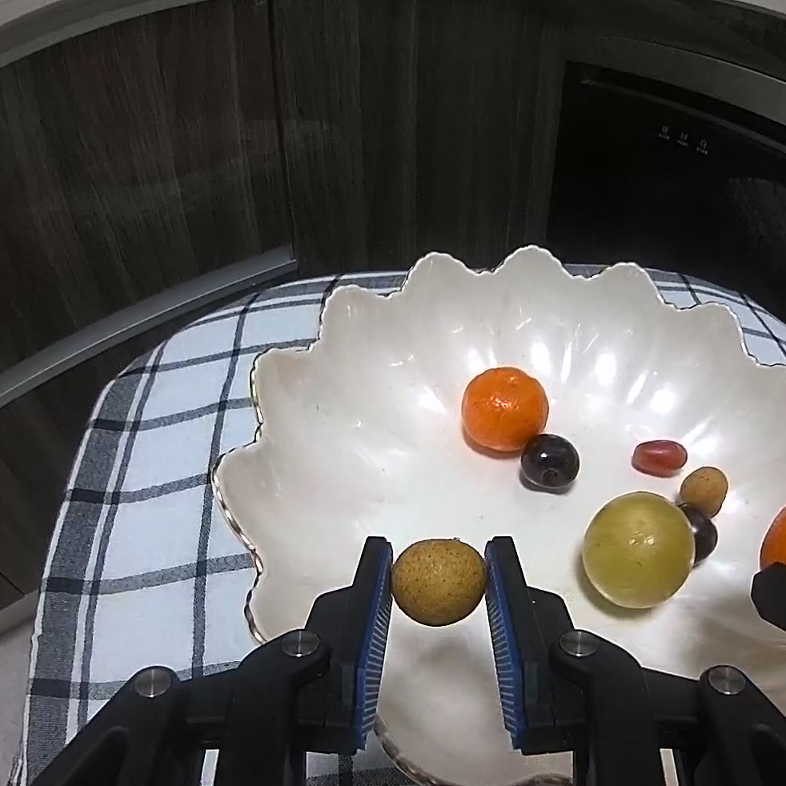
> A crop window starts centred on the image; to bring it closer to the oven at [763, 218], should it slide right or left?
right
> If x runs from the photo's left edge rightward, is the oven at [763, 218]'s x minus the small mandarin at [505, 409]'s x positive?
yes
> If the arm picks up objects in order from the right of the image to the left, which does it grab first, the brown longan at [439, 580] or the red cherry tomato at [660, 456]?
the red cherry tomato
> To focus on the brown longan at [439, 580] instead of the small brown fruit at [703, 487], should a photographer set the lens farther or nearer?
nearer
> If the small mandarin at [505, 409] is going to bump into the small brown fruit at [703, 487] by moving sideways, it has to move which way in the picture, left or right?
right
